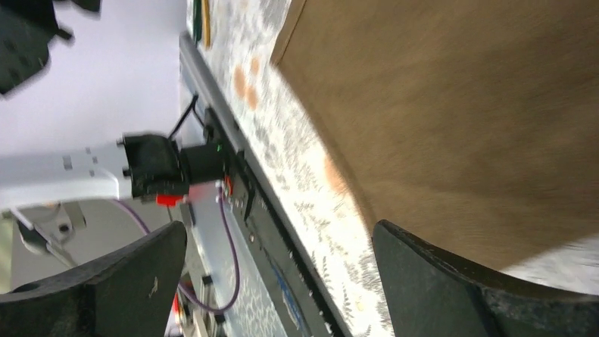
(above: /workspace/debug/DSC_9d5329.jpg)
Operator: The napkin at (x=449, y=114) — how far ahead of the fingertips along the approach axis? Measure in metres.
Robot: 0.054m
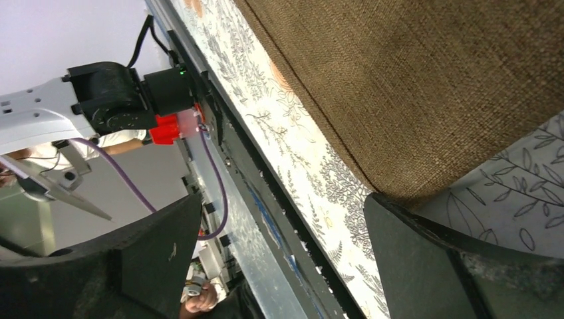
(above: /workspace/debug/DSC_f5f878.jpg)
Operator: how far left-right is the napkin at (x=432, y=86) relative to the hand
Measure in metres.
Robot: Right 0.049m
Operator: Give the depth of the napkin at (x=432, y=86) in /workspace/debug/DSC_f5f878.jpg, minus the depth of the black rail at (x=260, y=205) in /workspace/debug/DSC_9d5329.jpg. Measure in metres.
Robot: -0.341m
